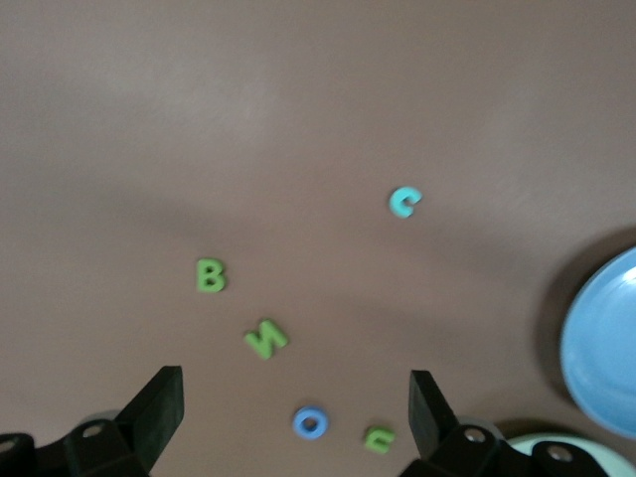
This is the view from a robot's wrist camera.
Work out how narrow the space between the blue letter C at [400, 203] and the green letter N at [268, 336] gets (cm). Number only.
15
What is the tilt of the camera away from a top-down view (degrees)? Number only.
11
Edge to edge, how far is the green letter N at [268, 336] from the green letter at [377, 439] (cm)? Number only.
13
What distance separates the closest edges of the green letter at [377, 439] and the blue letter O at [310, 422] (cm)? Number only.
4
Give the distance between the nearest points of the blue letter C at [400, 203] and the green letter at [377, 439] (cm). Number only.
22
